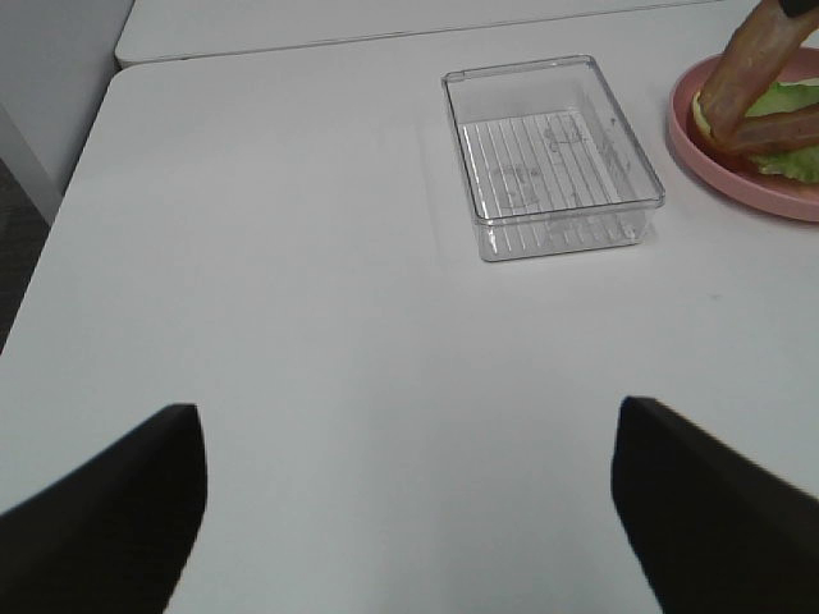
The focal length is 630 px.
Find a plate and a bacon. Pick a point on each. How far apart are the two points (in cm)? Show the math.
Plate: pixel (783, 197), depth ≈ 46.5 cm
Bacon: pixel (760, 47), depth ≈ 44.9 cm
Offset in the image plane ≈ 10.7 cm
Depth offset = 46.5 - 44.9 = 1.6 cm
Distance = sqrt(offset in the image plane^2 + depth offset^2) = sqrt(10.7^2 + 1.6^2) = 10.8 cm
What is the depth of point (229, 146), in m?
0.591
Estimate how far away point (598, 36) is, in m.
0.667
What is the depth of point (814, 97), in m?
0.527
